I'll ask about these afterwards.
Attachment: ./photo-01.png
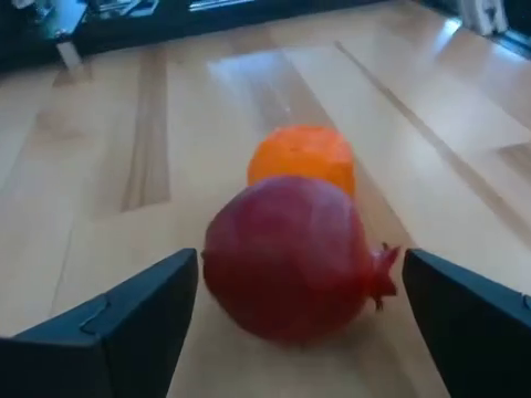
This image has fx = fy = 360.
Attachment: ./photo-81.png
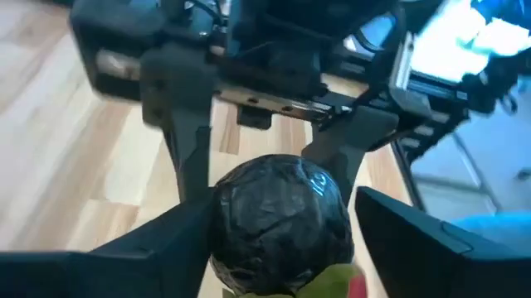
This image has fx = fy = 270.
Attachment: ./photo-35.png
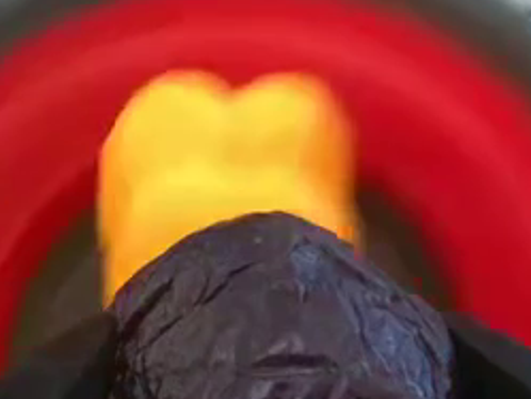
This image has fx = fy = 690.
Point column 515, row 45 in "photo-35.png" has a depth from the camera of 6.9 inches.
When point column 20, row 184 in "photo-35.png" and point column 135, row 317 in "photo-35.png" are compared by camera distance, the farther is point column 20, row 184 in "photo-35.png".
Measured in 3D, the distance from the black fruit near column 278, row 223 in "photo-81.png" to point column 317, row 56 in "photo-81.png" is 3.6 inches.
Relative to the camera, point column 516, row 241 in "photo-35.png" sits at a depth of 6.8 inches.
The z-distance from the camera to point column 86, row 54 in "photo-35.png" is 7.6 inches.
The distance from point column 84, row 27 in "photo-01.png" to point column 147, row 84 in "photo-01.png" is 4.0 inches.
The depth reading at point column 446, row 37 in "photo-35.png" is 7.2 inches.
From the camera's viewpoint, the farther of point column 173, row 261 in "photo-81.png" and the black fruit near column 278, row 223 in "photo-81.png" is the black fruit near column 278, row 223 in "photo-81.png".
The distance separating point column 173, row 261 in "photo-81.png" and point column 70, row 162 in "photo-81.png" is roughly 10.3 inches.
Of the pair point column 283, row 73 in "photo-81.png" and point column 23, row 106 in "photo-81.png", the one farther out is point column 23, row 106 in "photo-81.png".
